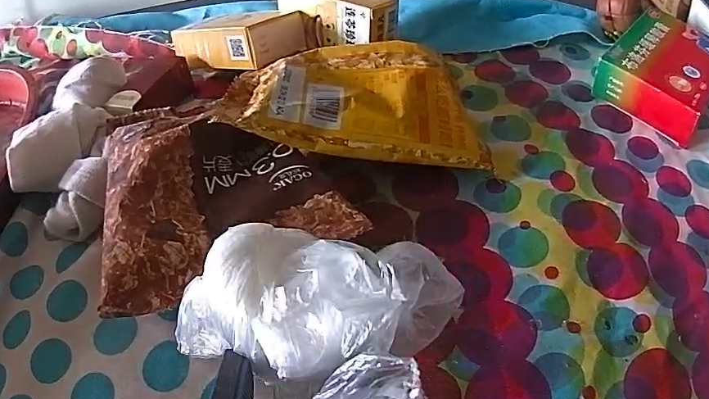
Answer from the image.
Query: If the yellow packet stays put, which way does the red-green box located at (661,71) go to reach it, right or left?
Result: left
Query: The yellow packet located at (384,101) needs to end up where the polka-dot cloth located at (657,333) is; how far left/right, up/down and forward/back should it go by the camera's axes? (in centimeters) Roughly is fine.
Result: 11 cm to the right, 11 cm down and 7 cm back
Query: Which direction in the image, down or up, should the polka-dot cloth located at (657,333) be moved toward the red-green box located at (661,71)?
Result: up
